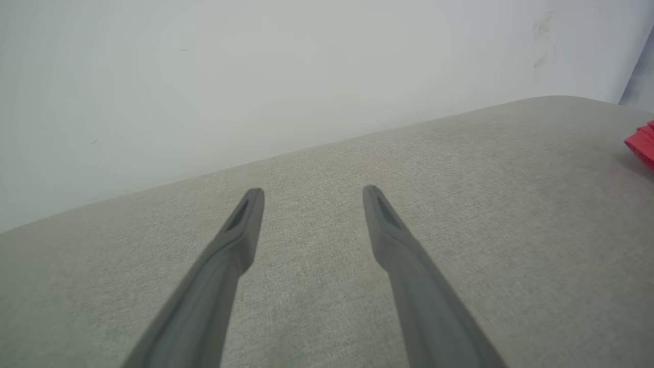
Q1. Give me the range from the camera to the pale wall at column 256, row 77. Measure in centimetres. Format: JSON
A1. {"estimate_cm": 47.4}

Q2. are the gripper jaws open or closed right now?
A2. The jaws are open with nothing held between them.

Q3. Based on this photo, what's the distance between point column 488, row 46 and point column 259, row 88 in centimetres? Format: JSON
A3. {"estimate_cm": 54.5}

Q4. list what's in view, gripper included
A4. two grey gripper fingers, grey textured surface, pale wall, red item at right edge

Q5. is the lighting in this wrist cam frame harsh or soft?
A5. soft and fairly even

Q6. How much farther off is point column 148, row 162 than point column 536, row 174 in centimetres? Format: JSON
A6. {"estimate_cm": 23.7}

